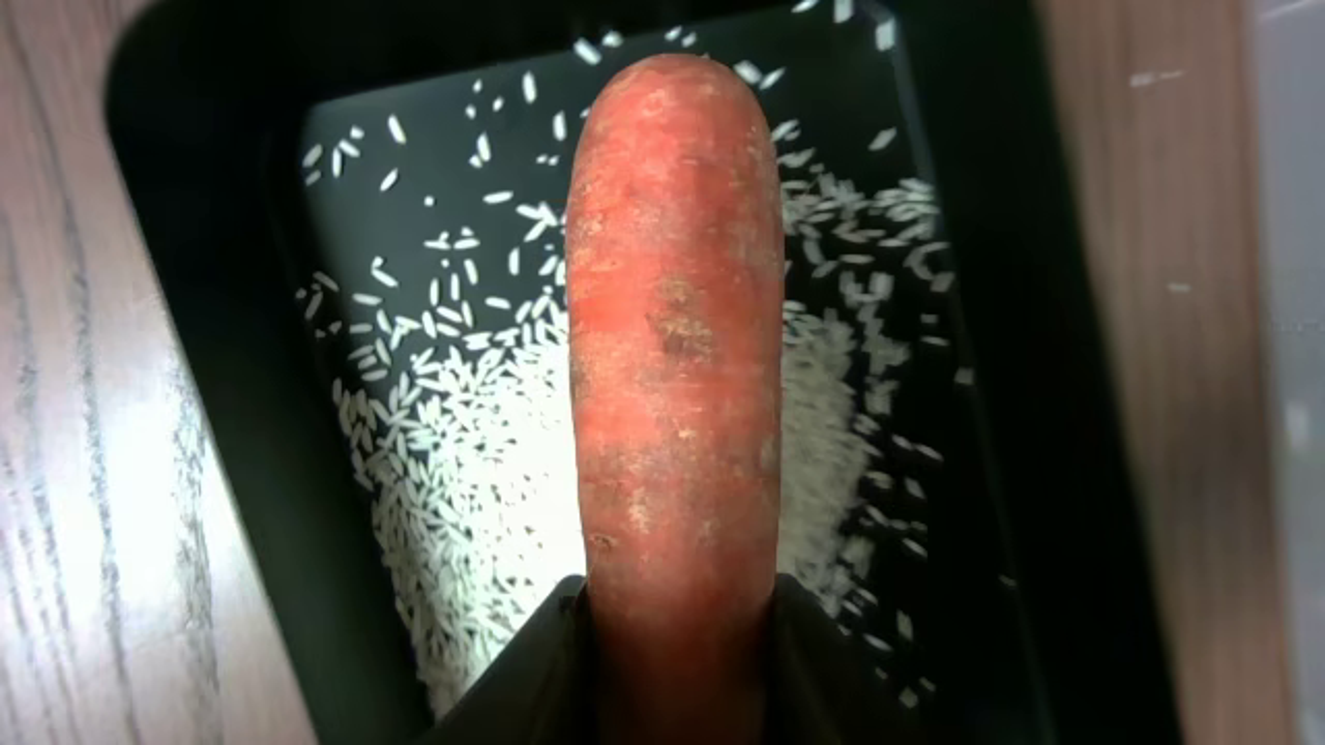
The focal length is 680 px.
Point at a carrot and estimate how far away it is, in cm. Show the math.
Pixel: (673, 220)
Opposite edges: (572, 398), (779, 398)
Span in the image = 779 - 572 = 207 px
True span ≈ 2.5 cm
Depth = focal length · true span / span in the image = 680 · 2.5 / 207 = 8.2 cm
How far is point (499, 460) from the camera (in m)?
0.168
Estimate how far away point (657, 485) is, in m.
0.077
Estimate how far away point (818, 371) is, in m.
0.180
